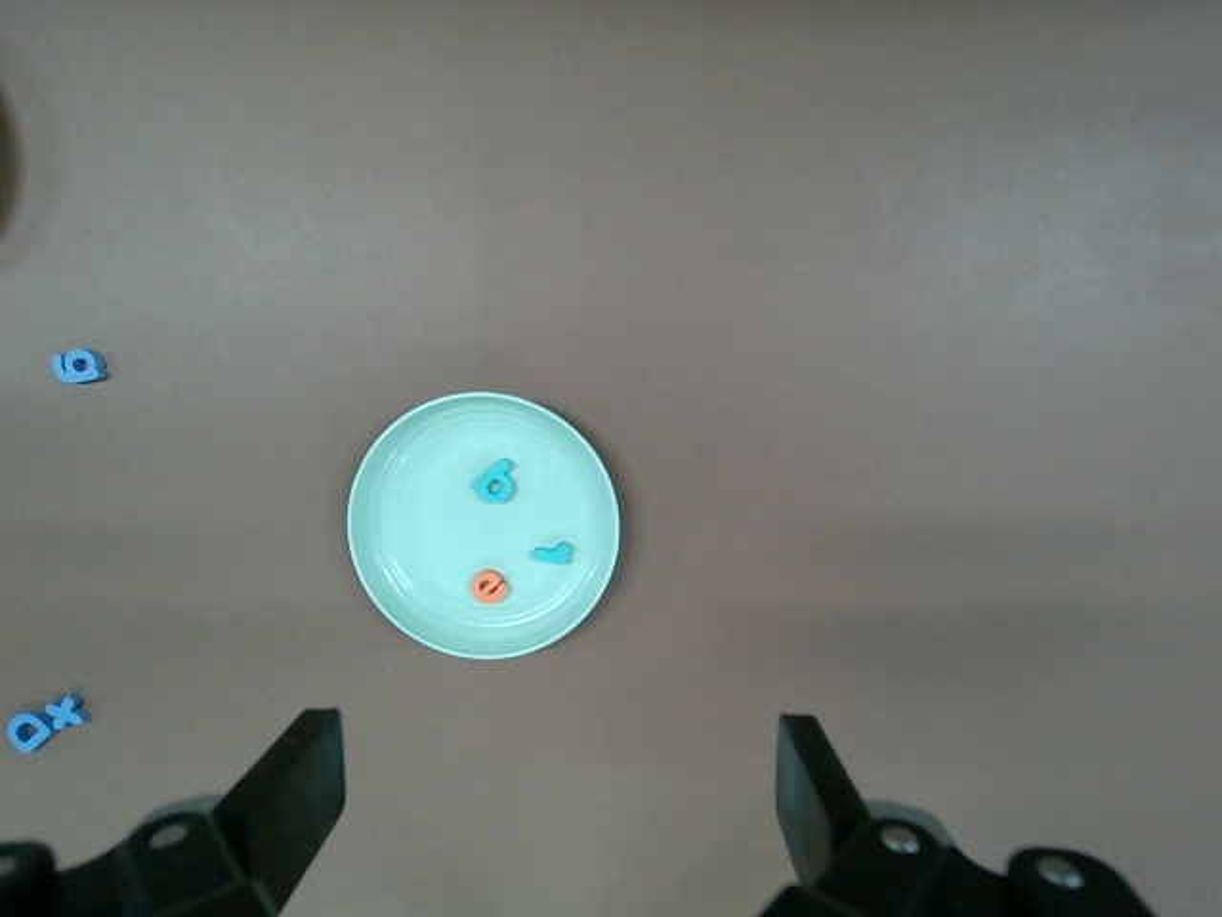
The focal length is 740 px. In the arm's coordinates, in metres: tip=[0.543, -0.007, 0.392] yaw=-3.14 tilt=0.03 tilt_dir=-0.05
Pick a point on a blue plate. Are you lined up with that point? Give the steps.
Blue plate: pixel (482, 505)
Where the gripper would land: (613, 486)
Gap right in the image ~ -0.100 m
Gap up in the image ~ -0.017 m
Image right, in the arm's axes = (cos(yaw), sin(yaw)) = (cos(-3.14), sin(-3.14)) = (-1.000, -0.002)
Image up, in the arm's axes = (-sin(yaw), cos(yaw)) = (0.002, -1.000)
Move = gap right * image right + gap up * image up = -0.100 * (-1.000, -0.002) + (-0.017) * (0.002, -1.000) = (0.100, 0.017) m
New position = tip + move = (0.543, -0.007) + (0.100, 0.017) = (0.643, 0.010) m
Distance to move = sqrt(0.100**2 + 0.017**2) = 0.101 m
Lined up (within 0.02 m)? 0.101 >= 0.02, so no
